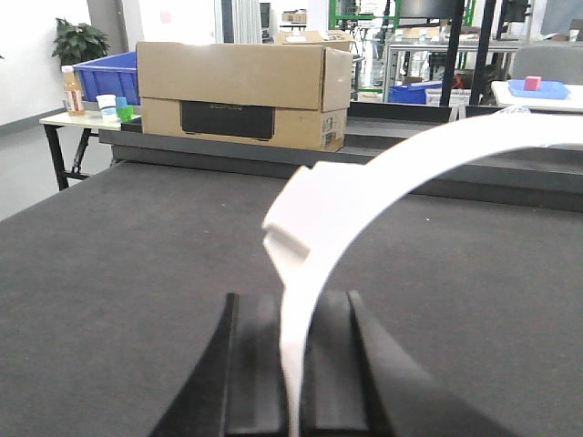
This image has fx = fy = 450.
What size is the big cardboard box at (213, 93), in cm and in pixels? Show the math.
True span ≈ 50.9 cm
Edge pixels: (139, 91), (349, 99)
Apparent span = sqrt((349 - 139)^2 + (99 - 91)^2) = 210 px
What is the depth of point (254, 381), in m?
0.081
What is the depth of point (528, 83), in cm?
202.5
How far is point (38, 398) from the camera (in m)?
0.471
